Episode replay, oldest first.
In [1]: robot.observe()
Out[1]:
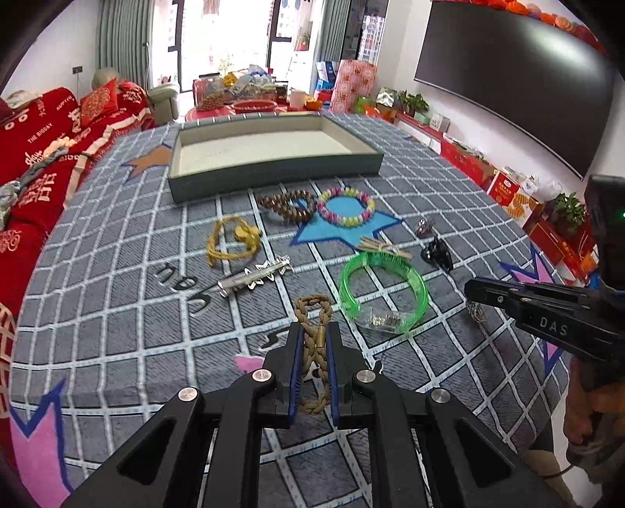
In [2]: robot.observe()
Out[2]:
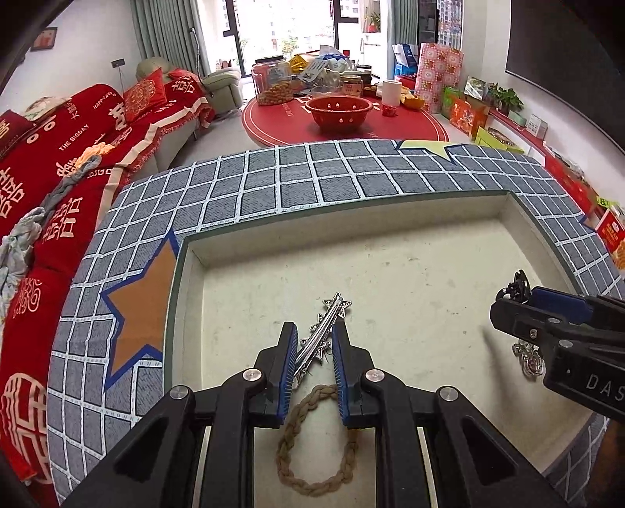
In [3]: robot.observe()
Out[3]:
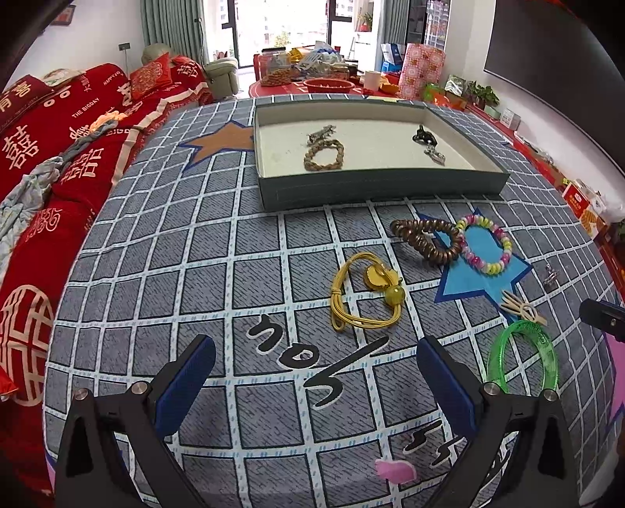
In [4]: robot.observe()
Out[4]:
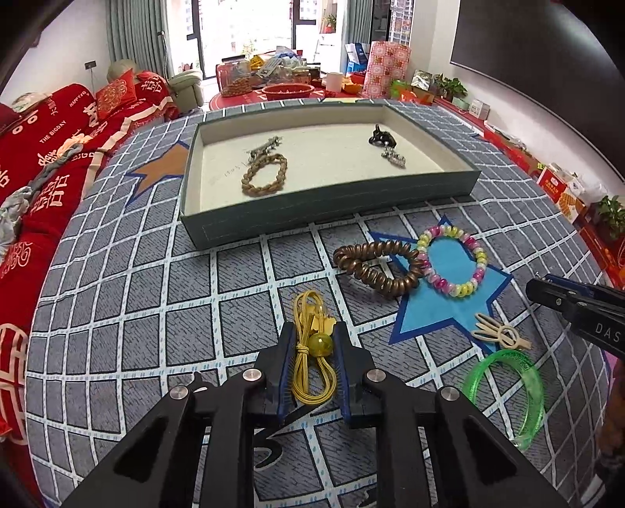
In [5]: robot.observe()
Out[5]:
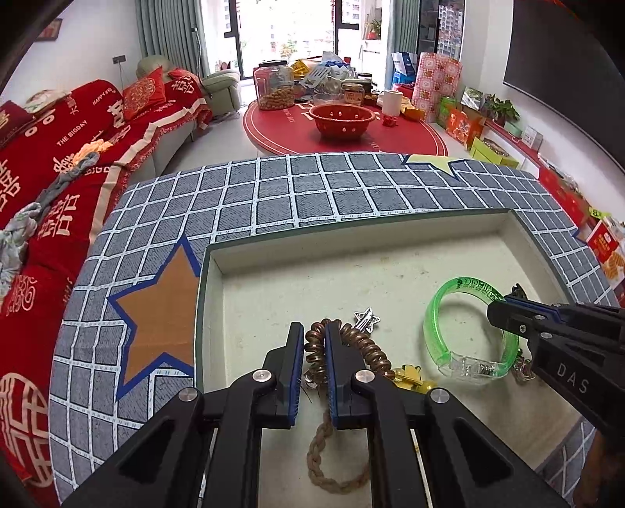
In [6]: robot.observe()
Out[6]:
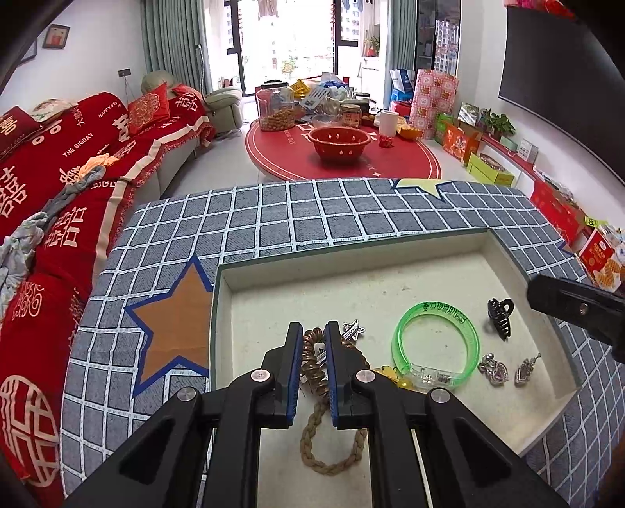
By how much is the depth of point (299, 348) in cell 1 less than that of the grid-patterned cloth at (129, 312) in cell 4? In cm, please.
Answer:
3.8 centimeters
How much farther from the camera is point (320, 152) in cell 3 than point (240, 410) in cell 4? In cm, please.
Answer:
18.8 centimeters
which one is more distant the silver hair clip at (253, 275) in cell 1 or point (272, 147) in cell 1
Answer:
point (272, 147) in cell 1
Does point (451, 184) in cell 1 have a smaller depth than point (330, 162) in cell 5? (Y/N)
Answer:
N
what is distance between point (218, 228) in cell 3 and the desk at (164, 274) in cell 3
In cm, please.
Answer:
5.9 centimeters
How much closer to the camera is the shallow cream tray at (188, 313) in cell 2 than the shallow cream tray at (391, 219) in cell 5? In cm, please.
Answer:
3.7 centimeters
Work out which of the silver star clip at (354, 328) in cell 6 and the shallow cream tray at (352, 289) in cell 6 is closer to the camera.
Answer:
the silver star clip
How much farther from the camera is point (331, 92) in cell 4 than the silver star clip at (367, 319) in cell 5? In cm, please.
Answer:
63.4 centimeters
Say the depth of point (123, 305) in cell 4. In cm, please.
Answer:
13.7 centimeters
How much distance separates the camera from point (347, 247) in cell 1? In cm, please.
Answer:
22.3 centimeters
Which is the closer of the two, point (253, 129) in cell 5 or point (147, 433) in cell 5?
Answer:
point (147, 433) in cell 5
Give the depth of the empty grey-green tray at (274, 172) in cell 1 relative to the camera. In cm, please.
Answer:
26.5 centimeters
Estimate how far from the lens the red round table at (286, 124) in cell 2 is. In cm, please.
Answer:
62.6 centimeters
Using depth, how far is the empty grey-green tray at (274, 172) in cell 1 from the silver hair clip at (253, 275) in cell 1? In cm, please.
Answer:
14.4 centimeters
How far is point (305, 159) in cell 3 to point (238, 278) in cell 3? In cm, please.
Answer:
14.3 centimeters
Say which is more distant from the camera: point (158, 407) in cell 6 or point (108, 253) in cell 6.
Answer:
point (108, 253) in cell 6
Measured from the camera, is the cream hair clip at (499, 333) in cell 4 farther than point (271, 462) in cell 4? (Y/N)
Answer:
Y
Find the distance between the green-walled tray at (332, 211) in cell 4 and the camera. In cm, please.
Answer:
18.3 centimeters
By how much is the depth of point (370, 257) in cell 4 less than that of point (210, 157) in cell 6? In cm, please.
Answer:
159.7 centimeters
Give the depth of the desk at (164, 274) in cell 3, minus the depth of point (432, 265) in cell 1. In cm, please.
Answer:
-6.3 centimeters
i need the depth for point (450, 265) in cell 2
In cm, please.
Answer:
16.1 centimeters
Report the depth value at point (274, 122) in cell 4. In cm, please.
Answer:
28.8 centimeters
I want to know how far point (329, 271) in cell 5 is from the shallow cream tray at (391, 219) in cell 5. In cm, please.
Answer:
6.1 centimeters
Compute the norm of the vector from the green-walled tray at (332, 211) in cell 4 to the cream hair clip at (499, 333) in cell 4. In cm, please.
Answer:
15.6 centimeters
